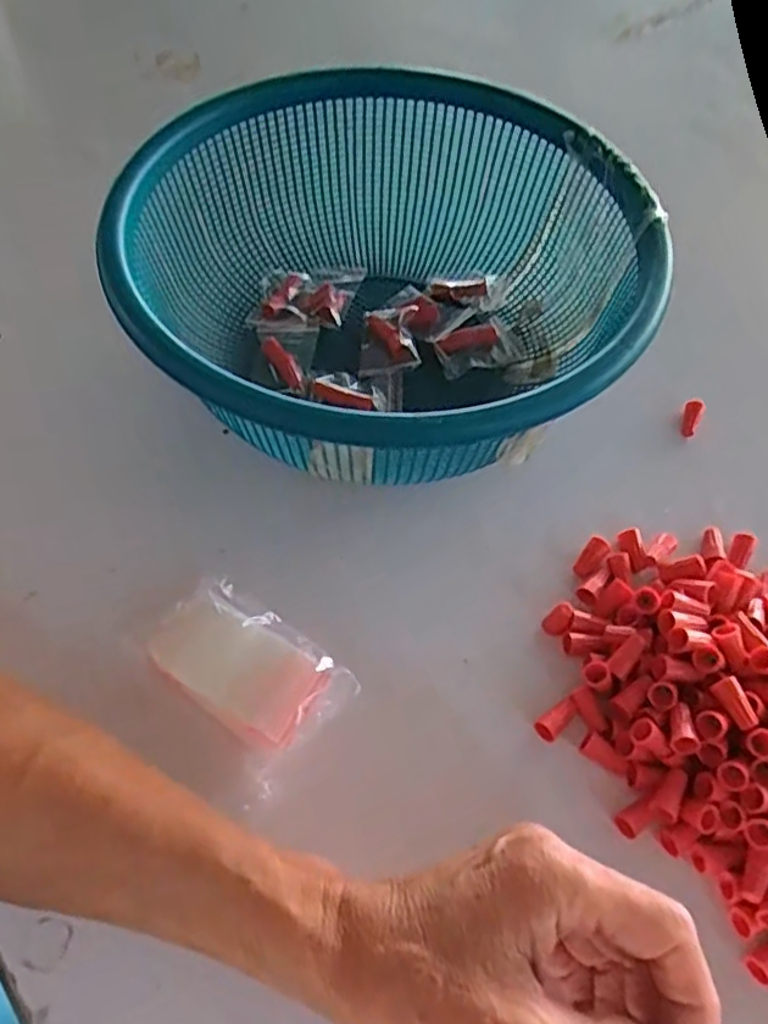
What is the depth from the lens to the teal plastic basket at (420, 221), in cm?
41.6
